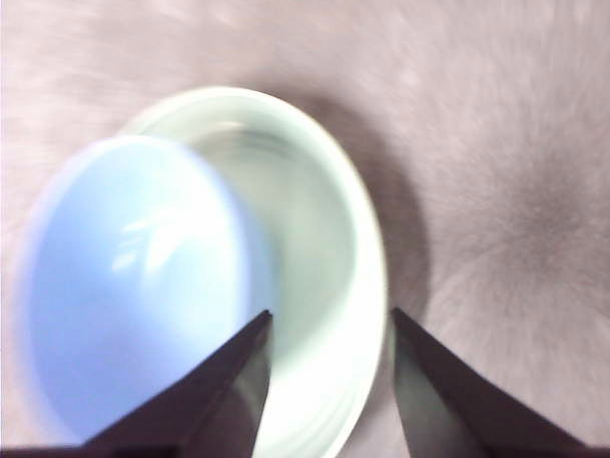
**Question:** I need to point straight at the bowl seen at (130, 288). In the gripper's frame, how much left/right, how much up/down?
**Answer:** left by 10.5 centimetres and down by 5.0 centimetres

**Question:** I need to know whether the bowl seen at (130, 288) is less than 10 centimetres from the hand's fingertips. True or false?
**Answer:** false

